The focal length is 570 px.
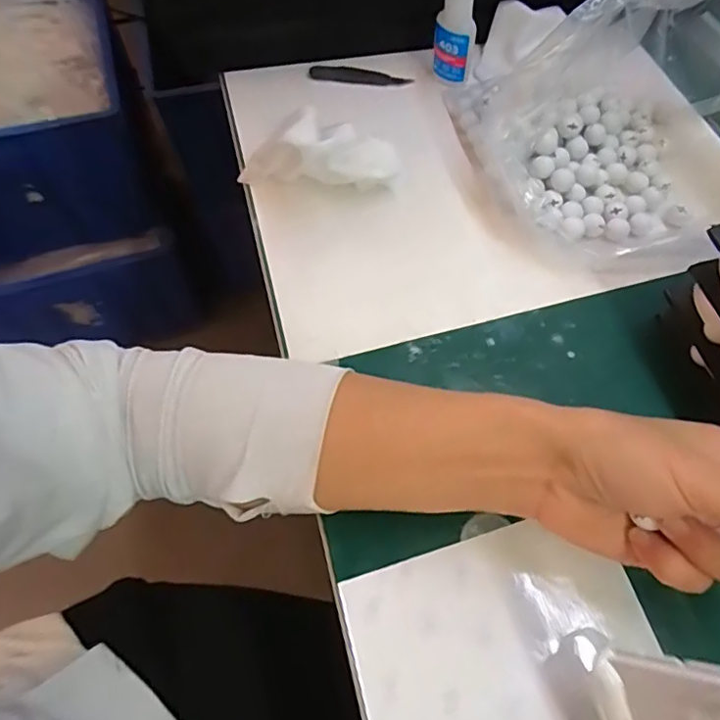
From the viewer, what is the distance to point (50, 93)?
988 millimetres

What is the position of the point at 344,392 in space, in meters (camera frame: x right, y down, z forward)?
(-0.006, 0.015, 0.280)

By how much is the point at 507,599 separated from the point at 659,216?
0.294 m

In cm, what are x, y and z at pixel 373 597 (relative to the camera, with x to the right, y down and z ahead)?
(0.8, 11.1, 28.5)

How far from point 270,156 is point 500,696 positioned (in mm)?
333

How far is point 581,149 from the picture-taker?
1.334ft

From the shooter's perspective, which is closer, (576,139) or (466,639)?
(466,639)

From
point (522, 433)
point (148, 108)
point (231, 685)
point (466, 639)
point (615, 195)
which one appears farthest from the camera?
point (148, 108)

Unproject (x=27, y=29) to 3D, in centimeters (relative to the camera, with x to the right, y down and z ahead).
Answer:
(-57.6, -58.0, 101.7)

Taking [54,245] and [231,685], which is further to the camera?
[54,245]

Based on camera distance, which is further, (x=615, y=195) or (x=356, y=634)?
(x=615, y=195)

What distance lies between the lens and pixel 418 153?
449 millimetres

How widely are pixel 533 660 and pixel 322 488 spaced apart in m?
0.125

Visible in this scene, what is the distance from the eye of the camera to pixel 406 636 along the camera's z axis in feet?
0.913

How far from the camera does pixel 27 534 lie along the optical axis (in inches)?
10.70

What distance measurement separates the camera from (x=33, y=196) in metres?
0.951

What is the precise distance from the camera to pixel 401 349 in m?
0.351

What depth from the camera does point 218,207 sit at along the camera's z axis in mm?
1055

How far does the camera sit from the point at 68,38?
1.011 metres

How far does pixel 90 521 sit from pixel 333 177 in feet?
0.812

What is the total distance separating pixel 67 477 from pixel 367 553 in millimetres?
138

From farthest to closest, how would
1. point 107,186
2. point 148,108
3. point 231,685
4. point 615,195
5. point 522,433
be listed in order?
point 107,186, point 148,108, point 231,685, point 615,195, point 522,433

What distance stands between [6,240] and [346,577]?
37.68 inches
